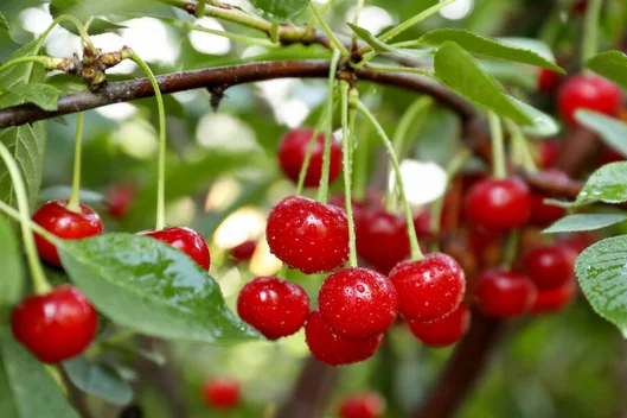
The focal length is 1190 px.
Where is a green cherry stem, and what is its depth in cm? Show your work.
Location: (397, 177)
Endpoints: (359, 100), (422, 257)
Apparent span = √((422 - 359)² + (257 - 100)²) = 169 px
Actual span ≈ 4.6 cm
Depth = focal length · actual span / apparent span = 1190 · 4.6 / 169 = 32.4 cm
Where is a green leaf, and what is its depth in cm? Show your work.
Location: (152, 289)
Endpoints: (59, 246), (256, 336)
Apparent span = √((256 - 59)² + (336 - 246)²) = 217 px
Actual span ≈ 4.6 cm
Depth = focal length · actual span / apparent span = 1190 · 4.6 / 217 = 25.2 cm
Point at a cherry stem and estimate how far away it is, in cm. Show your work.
Location: (160, 144)
Endpoints: (129, 49), (165, 225)
Apparent span = √((165 - 129)² + (225 - 49)²) = 180 px
Actual span ≈ 4.4 cm
Depth = focal length · actual span / apparent span = 1190 · 4.4 / 180 = 29.1 cm
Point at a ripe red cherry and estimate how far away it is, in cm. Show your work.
Location: (55, 324)
Endpoints: (12, 329), (96, 318)
Apparent span = √((96 - 12)² + (329 - 318)²) = 85 px
Actual span ≈ 1.8 cm
Depth = focal length · actual span / apparent span = 1190 · 1.8 / 85 = 25.2 cm
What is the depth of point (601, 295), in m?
0.274
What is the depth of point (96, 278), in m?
0.247
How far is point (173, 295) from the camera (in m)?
0.251
